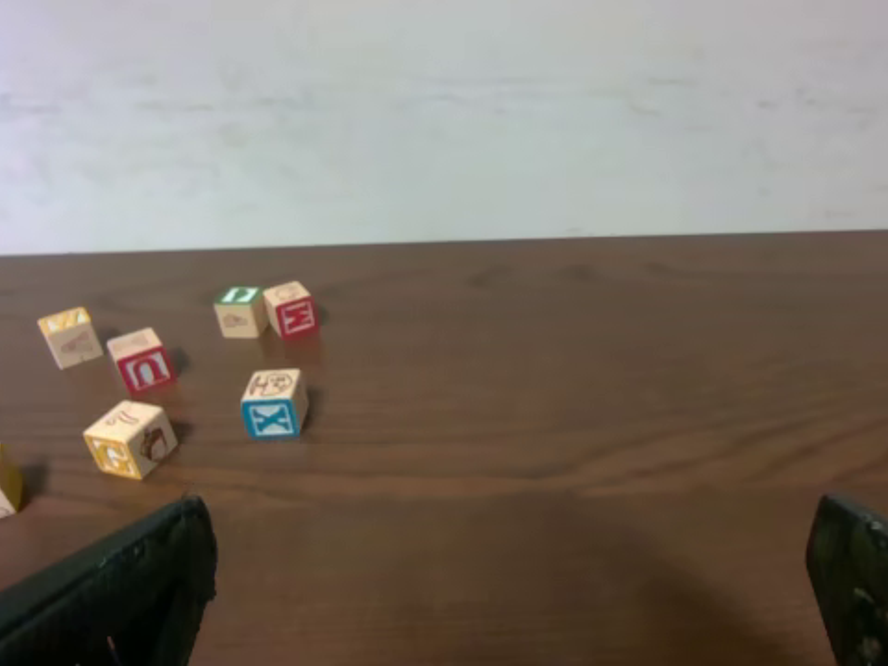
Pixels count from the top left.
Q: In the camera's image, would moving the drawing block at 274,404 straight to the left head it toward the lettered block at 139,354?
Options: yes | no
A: yes
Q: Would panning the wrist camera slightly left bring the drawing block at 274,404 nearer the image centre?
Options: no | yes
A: yes
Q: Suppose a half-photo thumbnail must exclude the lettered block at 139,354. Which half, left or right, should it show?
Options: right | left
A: right
